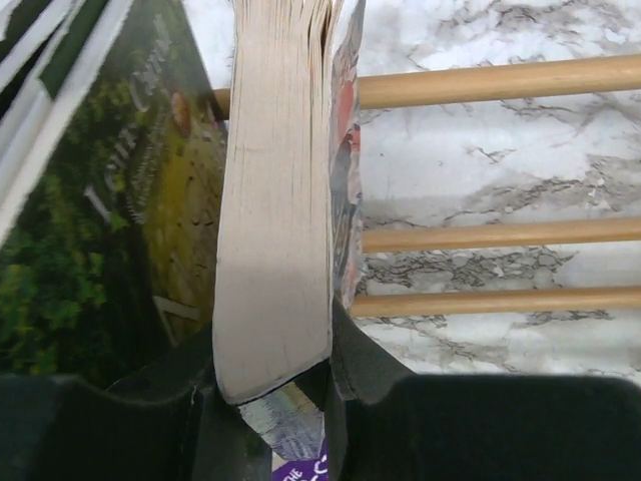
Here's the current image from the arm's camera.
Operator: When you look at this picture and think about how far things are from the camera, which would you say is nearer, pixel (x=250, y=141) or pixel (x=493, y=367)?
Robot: pixel (x=250, y=141)
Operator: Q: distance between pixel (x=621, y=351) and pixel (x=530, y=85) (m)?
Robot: 0.248
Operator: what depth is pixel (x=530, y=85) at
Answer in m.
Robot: 0.196
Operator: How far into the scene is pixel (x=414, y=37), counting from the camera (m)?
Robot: 0.314
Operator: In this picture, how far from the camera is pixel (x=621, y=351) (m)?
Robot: 0.334
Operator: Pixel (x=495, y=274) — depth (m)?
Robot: 0.332
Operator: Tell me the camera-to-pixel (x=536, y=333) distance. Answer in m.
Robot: 0.337
